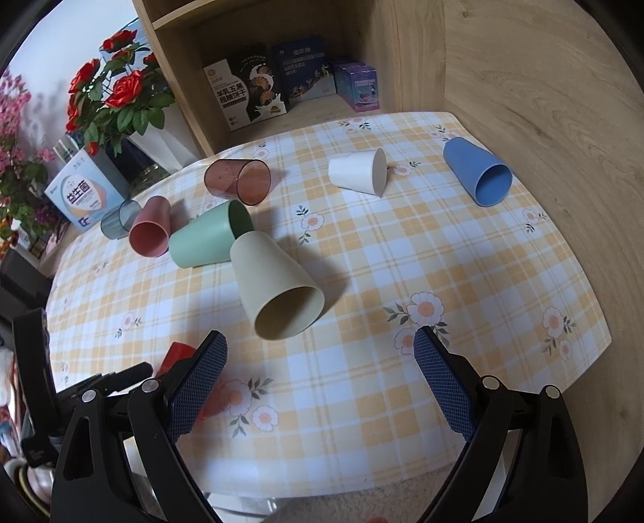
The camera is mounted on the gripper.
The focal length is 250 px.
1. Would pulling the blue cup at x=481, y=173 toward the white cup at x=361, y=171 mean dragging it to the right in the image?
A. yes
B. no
B.
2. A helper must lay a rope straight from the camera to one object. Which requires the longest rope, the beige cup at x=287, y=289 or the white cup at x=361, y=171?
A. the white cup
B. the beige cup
A.
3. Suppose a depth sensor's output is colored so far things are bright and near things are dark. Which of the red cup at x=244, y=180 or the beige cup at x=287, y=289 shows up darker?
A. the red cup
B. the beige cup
B.
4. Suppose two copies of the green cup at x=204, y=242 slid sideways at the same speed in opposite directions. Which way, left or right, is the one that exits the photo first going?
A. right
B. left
B.
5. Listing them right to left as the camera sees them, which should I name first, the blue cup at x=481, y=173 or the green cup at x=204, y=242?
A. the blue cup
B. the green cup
A.
